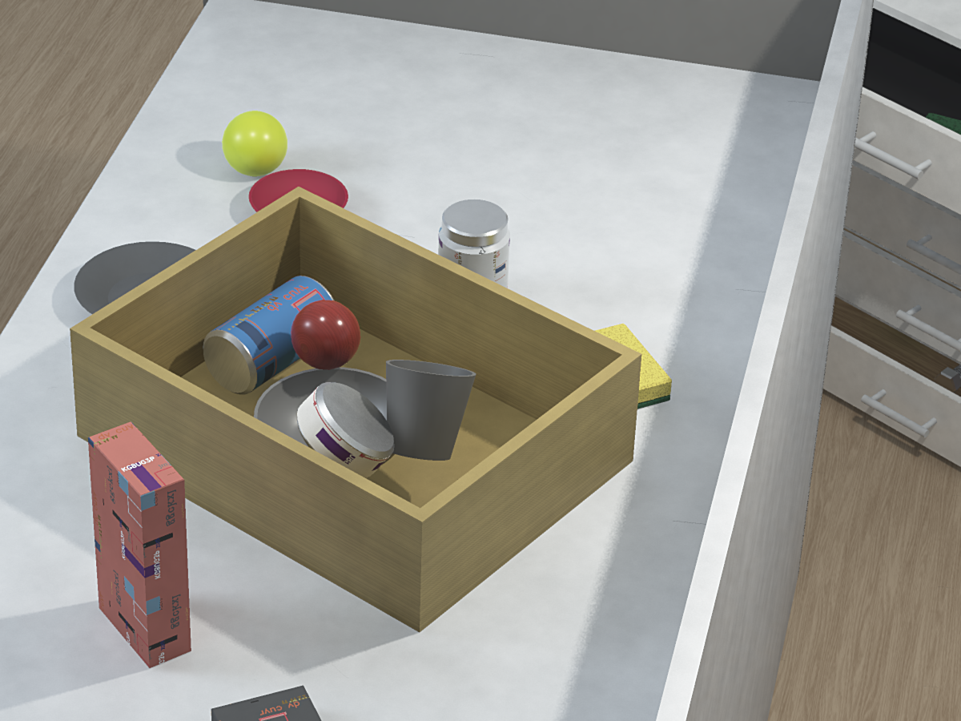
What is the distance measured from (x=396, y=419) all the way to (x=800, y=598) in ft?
3.83

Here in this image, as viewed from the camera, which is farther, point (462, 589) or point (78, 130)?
point (78, 130)

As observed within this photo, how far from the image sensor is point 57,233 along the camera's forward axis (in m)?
4.05

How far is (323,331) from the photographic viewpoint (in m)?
2.52

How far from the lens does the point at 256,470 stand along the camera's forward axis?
2395 millimetres

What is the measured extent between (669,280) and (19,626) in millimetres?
768

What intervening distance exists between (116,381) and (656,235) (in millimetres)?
629

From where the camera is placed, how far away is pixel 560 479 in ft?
8.02

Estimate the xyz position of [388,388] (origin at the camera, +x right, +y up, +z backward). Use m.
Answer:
(-0.080, -0.024, -2.440)

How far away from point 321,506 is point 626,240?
0.59m

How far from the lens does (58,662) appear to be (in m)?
2.31

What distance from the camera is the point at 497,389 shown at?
8.525 ft

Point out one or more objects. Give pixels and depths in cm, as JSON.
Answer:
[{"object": "cup", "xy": [426, 407], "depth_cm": 241.8}]

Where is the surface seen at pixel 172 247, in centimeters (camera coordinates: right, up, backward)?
(-30.0, 11.0, -275.8)

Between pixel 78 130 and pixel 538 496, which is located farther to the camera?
pixel 78 130

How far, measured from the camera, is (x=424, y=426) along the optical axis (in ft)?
7.95

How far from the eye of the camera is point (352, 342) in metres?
2.54

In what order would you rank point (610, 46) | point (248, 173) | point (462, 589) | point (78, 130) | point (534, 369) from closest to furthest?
point (462, 589) → point (534, 369) → point (248, 173) → point (610, 46) → point (78, 130)
